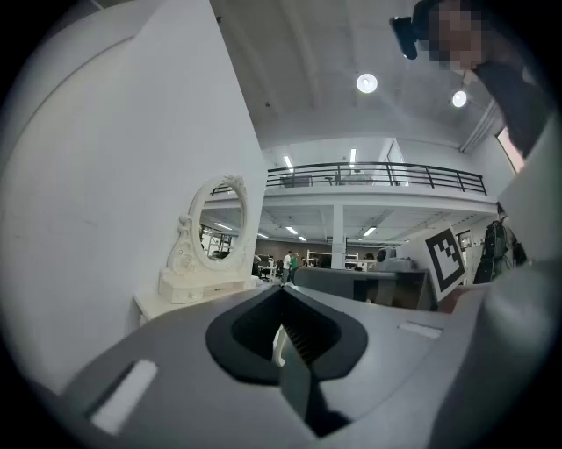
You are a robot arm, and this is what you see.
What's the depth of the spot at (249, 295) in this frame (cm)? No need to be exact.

9 cm or so.

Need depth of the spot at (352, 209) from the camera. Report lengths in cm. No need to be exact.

About 323 cm from the camera.

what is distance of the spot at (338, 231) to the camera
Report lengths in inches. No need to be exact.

Maybe 107 in.

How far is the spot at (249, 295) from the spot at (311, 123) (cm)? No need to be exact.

My estimate is 512 cm.

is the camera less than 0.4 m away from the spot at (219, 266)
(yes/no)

no

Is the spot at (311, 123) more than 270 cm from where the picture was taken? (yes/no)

yes

